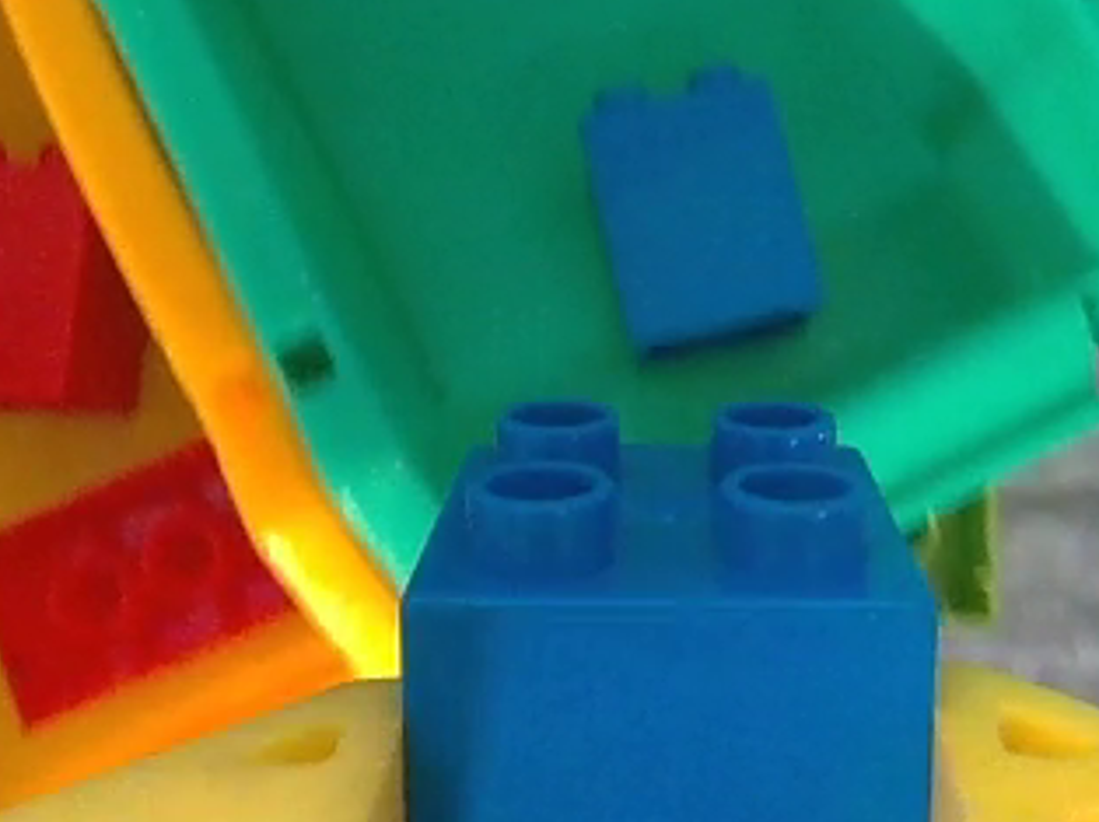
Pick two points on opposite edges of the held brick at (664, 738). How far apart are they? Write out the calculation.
Physical span ≈ 3.0 cm
Edge pixels: (407, 738), (932, 738)
Apparent span = 932 - 407 = 525 px
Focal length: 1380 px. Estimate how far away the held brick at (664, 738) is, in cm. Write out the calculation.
Depth = focal length × physical span / apparent span = 1380 × 3.0 / 525 = 7.9 cm
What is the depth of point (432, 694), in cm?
7.8
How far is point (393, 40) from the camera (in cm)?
25.7
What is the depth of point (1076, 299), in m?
0.20
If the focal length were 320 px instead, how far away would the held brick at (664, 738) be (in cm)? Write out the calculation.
Depth = focal length × physical span / apparent span = 320 × 3.0 / 525 = 1.8 cm
